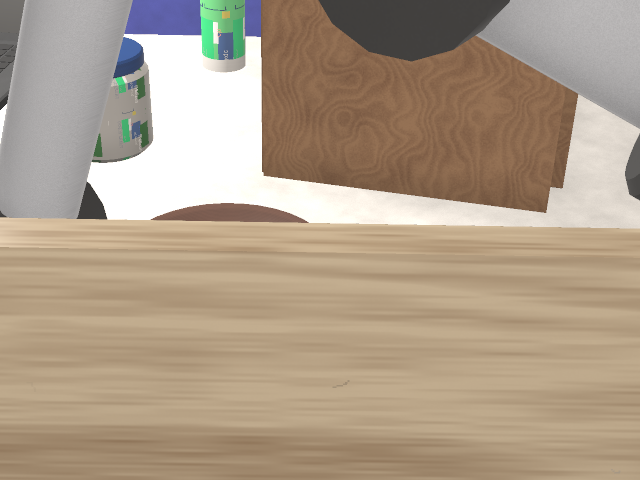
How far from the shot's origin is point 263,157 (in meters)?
0.939

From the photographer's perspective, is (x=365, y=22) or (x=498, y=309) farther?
(x=498, y=309)

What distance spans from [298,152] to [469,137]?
15.7 cm

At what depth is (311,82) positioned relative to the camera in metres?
0.882

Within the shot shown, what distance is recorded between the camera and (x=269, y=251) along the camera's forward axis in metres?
0.342

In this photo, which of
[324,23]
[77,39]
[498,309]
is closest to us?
[498,309]

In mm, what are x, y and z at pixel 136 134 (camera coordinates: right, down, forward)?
(-174, -100, 952)

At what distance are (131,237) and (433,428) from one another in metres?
0.136

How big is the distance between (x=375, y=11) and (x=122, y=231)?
5.86 inches

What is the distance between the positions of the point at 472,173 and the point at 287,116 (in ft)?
0.569

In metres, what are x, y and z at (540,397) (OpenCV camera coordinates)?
(0.083, 0.059, 0.375)

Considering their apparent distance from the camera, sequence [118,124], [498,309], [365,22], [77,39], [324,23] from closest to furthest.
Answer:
[365,22] < [498,309] < [77,39] < [324,23] < [118,124]

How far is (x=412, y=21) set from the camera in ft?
0.768

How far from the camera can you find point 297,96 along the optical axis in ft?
2.927

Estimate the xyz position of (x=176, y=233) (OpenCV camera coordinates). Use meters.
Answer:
(-0.050, -0.002, 0.351)

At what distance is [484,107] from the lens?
33.71 inches

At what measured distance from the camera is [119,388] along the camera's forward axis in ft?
1.221

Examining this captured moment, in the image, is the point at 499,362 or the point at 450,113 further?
the point at 450,113

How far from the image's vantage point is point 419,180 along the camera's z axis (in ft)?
2.971

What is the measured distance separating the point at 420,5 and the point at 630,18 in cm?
4.7

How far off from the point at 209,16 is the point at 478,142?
0.403 meters

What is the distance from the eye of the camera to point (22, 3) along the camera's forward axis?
1.194 meters

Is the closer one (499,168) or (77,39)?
(77,39)
